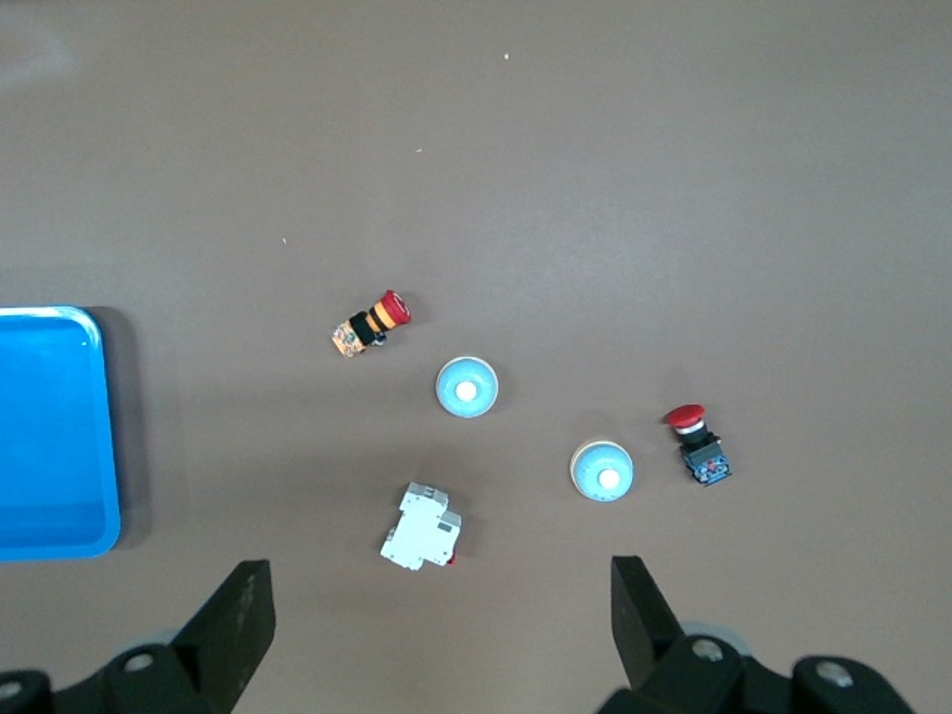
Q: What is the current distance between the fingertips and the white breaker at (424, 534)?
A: approx. 44.0 centimeters
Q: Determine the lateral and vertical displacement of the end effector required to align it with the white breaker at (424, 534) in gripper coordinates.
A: 4.1 centimeters to the left and 16.7 centimeters down
